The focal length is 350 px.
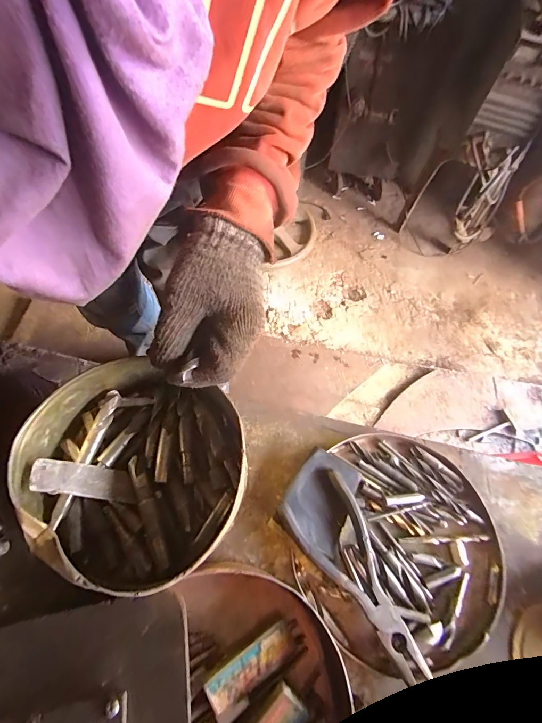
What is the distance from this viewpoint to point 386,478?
1.212 feet

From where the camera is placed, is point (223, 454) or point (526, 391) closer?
point (223, 454)

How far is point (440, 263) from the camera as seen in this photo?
1453 millimetres

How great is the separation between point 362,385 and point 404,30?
1109 millimetres

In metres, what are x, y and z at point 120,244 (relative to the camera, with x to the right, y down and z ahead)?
(-0.098, -0.076, 0.225)

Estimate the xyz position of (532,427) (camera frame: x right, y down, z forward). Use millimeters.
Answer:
(824, 207, 1093)

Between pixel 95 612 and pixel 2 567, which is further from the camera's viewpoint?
pixel 2 567

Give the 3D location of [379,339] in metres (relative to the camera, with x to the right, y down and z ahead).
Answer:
(0.404, -0.082, 1.295)

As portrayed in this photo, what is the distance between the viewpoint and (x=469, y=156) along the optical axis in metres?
1.099

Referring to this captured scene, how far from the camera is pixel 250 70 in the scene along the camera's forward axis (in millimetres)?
208

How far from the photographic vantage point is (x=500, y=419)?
1.124 m

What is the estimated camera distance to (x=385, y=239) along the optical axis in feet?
4.938

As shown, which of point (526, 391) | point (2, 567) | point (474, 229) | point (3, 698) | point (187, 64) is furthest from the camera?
point (474, 229)

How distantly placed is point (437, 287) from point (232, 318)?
4.480ft

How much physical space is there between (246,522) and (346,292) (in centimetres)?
118.4

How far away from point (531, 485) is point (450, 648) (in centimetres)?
19.1

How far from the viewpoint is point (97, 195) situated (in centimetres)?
19.3

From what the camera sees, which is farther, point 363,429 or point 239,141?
point 363,429

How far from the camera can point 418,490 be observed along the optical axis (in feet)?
1.195

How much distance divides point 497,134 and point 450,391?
0.805 metres

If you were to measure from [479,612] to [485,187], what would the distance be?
4.065ft

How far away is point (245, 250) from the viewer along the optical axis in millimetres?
282

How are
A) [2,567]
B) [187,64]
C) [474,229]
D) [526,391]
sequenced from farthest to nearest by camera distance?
[474,229] → [526,391] → [2,567] → [187,64]
